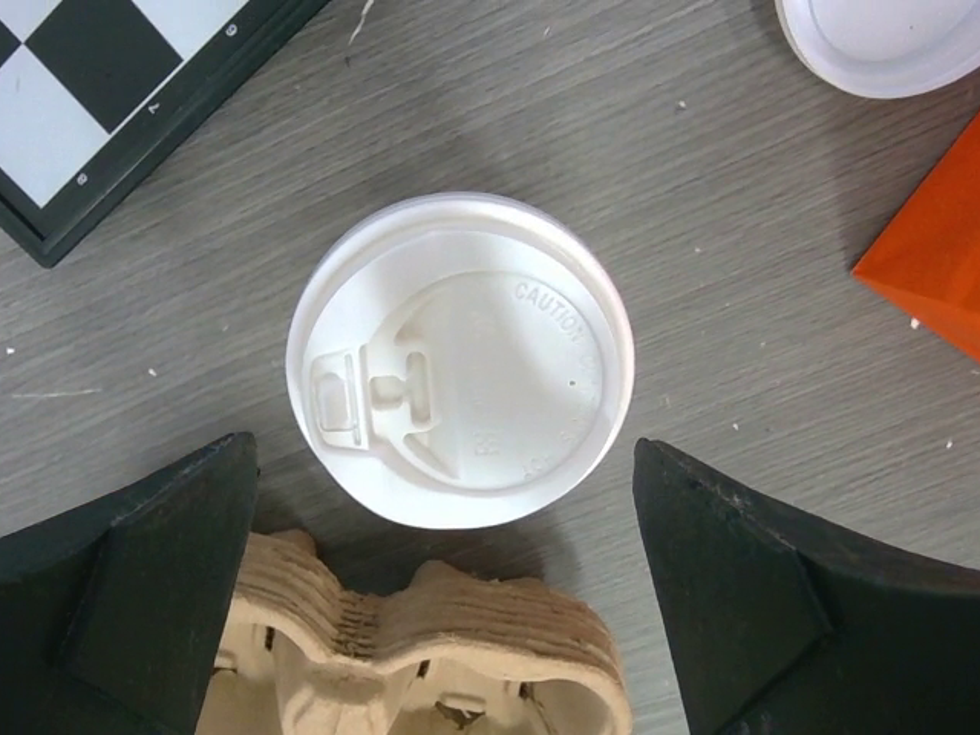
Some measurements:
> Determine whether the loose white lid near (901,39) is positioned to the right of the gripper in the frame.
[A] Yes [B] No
[A] Yes
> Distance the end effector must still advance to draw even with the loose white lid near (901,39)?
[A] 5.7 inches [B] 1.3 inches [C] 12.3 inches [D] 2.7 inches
[A] 5.7 inches
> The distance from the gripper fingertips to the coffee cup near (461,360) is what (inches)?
0.9 inches
